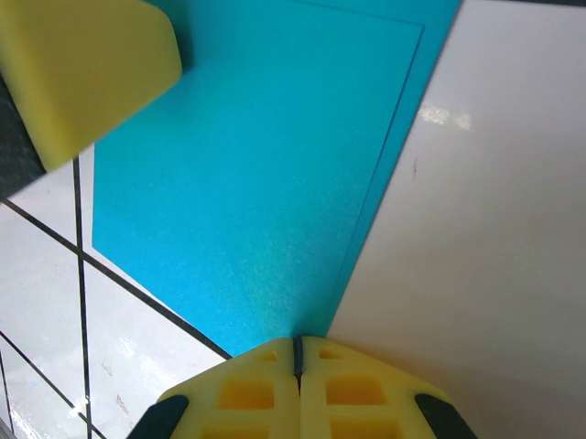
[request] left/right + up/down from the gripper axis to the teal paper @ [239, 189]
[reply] left by 1.5cm, then up by 4.0cm
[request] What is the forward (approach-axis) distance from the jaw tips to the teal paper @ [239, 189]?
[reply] 1.4cm
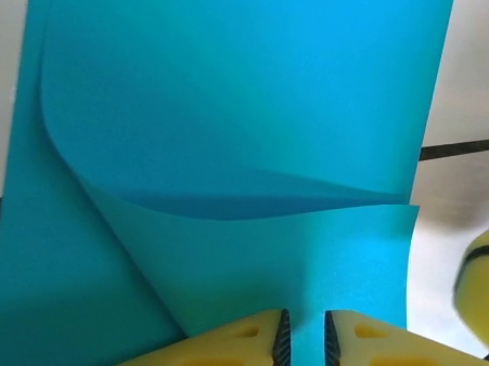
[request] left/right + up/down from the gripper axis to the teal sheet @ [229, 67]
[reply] left by 1.4cm, then up by 5.5cm
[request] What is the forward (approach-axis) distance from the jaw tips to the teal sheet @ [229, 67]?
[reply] 0.7cm
